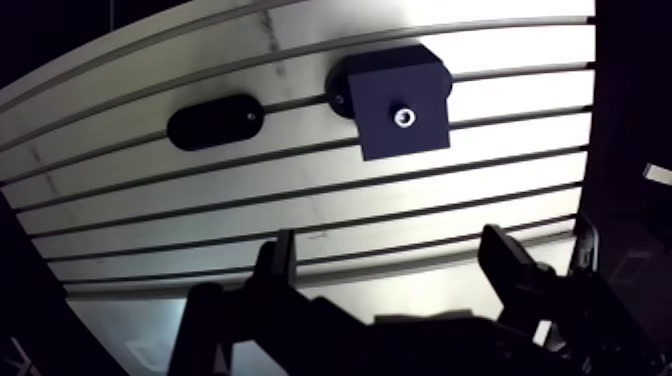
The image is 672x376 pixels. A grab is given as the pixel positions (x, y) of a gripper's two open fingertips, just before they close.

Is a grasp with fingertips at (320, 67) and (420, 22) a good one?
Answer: No

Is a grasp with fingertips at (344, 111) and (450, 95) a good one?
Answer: Yes

